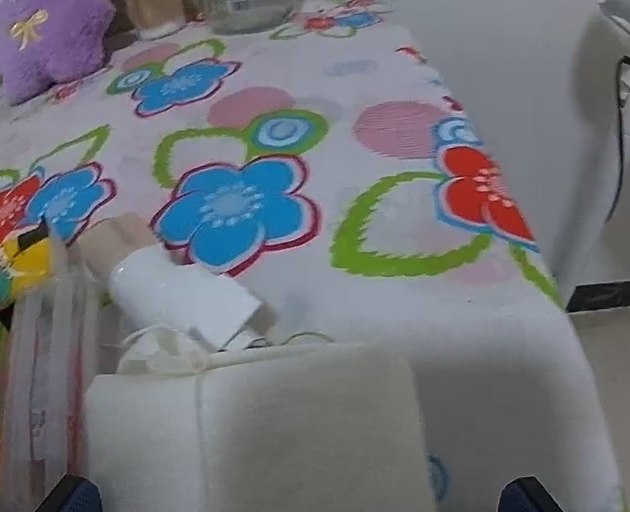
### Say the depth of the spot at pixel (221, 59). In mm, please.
about 361 mm

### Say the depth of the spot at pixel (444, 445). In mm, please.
about 127 mm

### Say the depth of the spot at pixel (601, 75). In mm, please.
about 570 mm

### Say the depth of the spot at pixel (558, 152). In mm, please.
about 668 mm

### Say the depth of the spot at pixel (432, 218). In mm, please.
about 195 mm

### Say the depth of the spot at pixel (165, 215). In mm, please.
about 219 mm

